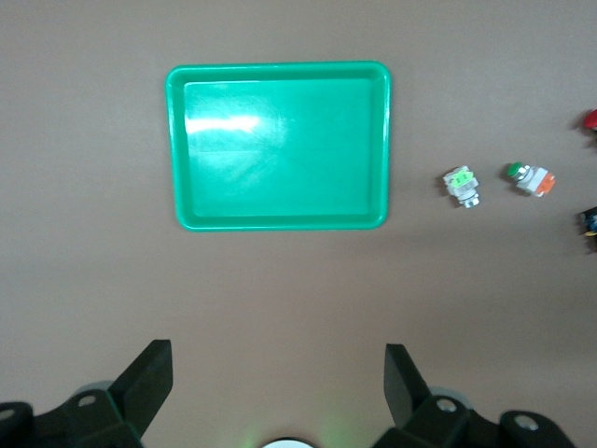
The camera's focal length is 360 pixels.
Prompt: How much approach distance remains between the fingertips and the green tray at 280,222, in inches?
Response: 16.9

